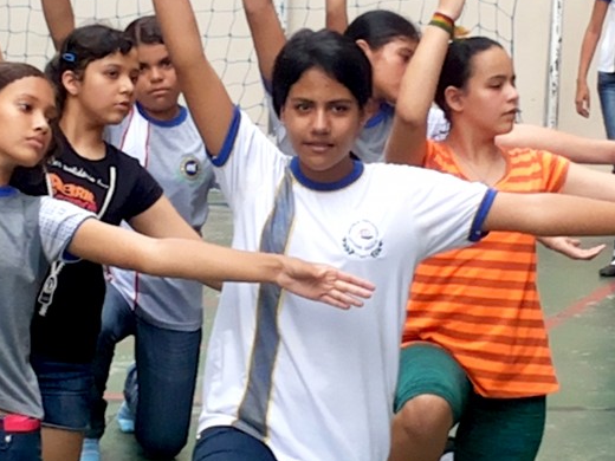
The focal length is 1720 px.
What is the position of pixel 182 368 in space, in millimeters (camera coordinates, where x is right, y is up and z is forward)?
(-369, -408, 5074)

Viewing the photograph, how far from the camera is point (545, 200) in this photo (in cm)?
346

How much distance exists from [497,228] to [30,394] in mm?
1008

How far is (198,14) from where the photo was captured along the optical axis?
10919 mm

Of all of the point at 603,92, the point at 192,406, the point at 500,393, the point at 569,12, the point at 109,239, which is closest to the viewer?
the point at 109,239

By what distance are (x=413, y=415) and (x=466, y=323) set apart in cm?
29

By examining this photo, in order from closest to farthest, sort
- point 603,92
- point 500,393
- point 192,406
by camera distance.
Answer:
point 500,393 → point 192,406 → point 603,92

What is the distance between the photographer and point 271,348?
11.2ft

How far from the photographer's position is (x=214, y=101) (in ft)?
11.7

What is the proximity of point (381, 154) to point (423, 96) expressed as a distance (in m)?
0.68

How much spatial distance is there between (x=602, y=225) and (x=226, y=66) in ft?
25.3

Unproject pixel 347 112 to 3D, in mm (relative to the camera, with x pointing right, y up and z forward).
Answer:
(80, 237, 3461)

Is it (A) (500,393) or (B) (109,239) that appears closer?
(B) (109,239)

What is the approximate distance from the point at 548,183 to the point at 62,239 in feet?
4.28

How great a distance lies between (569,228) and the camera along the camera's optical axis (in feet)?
11.2

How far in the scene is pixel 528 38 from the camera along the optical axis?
1086 cm

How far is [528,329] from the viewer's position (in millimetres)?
4273

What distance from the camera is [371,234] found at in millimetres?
3435

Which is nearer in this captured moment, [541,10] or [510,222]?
[510,222]

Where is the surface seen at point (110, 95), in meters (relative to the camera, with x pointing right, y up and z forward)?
(-0.50, 0.34, 4.33)

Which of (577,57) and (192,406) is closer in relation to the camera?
(192,406)

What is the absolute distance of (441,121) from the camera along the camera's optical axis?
4.84 metres

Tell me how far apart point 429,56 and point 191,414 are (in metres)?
1.83
